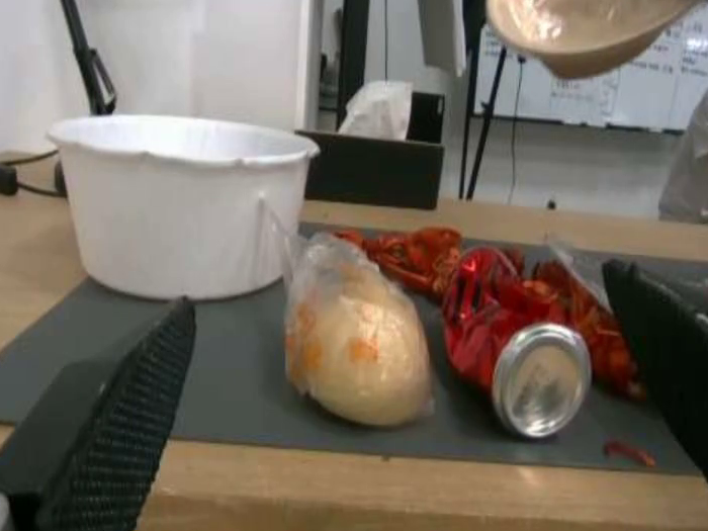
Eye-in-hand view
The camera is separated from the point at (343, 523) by 21.8 centimeters.
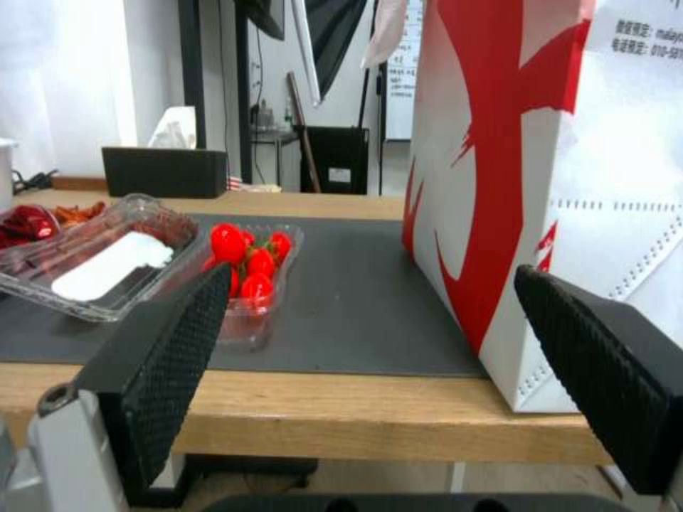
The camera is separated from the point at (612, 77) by 15.7 centimeters.
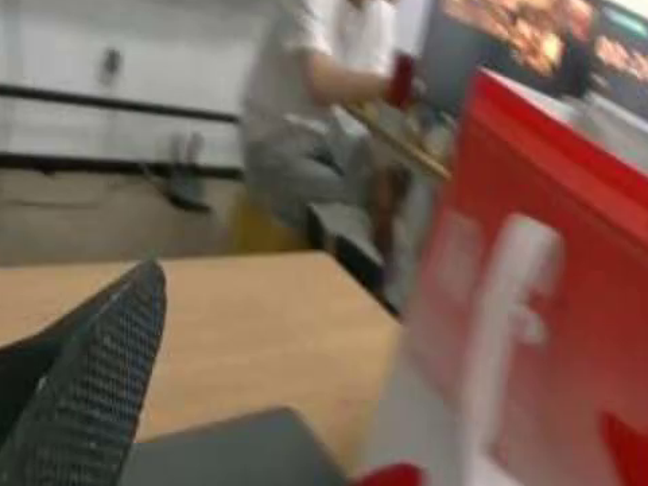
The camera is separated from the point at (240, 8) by 290.0 centimeters.
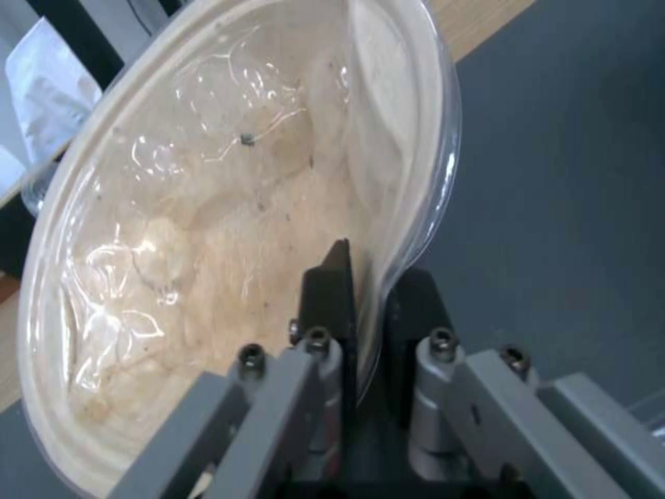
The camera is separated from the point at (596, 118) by 15.3 centimeters.
